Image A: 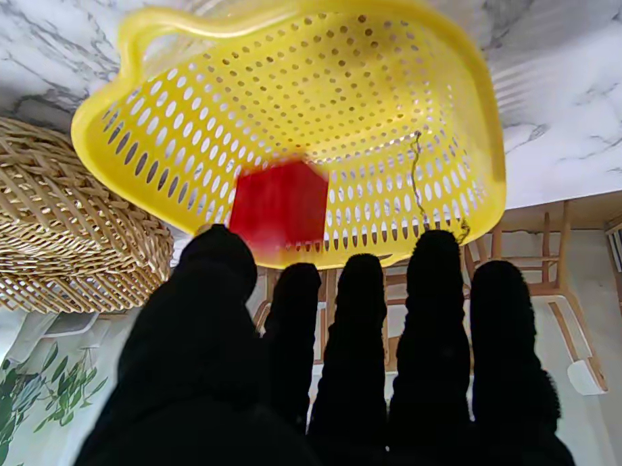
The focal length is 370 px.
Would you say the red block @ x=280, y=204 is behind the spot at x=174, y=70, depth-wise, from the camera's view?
yes
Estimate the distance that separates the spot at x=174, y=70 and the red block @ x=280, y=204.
8.2 cm
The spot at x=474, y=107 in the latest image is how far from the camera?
12.1 cm
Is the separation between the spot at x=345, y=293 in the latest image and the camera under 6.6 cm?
no
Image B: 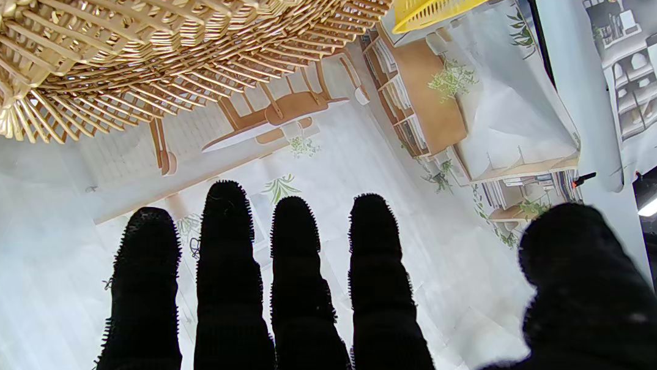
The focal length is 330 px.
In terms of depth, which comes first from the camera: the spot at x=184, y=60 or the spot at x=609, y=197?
the spot at x=184, y=60
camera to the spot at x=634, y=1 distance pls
220.3 cm
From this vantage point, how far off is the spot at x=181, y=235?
63.2 cm
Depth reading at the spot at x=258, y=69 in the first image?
19.1 cm
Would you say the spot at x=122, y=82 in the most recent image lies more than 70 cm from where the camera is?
no
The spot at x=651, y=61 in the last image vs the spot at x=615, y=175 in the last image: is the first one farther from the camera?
yes
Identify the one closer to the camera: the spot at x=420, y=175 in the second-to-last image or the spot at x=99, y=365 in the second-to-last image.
the spot at x=420, y=175 in the second-to-last image
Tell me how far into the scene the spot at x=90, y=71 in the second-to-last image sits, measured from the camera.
20.7 cm
